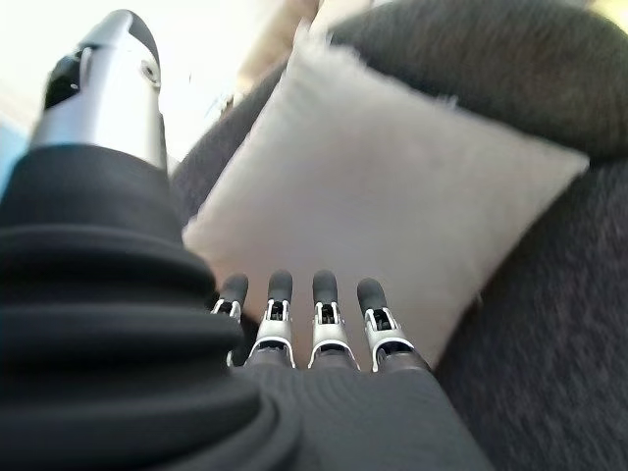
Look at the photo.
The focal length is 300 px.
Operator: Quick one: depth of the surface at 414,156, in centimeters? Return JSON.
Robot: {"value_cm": 34.9}
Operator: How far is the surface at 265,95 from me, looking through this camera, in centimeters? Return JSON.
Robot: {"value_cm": 54.7}
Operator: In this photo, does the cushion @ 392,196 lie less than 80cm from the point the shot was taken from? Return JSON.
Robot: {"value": true}
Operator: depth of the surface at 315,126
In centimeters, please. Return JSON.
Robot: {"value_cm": 38.1}
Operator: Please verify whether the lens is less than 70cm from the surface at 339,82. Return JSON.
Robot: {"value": true}
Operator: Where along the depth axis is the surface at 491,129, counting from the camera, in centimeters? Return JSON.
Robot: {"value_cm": 34.9}
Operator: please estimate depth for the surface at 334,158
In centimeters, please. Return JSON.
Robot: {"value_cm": 36.5}
